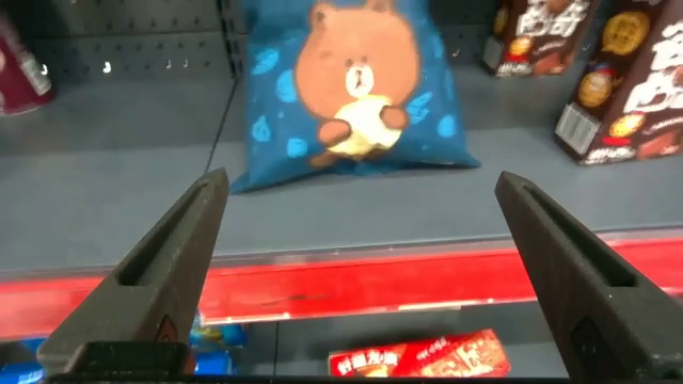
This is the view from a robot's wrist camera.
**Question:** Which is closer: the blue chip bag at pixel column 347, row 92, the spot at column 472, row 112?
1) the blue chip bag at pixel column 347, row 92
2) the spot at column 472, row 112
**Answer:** 1)

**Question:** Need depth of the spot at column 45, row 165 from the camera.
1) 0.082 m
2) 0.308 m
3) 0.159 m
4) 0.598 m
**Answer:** 2)

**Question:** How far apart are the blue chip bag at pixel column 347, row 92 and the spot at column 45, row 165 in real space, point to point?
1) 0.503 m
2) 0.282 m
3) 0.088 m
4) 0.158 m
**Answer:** 2)

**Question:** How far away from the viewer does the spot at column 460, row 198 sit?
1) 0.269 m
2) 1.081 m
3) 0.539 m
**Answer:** 1)

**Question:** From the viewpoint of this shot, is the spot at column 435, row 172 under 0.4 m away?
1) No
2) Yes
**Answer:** 2)

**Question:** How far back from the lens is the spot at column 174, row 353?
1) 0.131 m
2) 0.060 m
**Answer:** 2)

